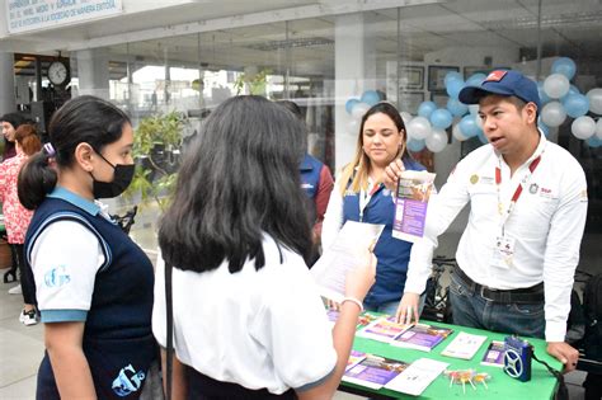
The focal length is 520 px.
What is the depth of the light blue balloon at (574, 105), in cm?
435.2
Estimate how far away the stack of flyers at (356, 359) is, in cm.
174.0
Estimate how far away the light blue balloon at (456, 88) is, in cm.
480.1
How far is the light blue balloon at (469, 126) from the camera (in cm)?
461.9
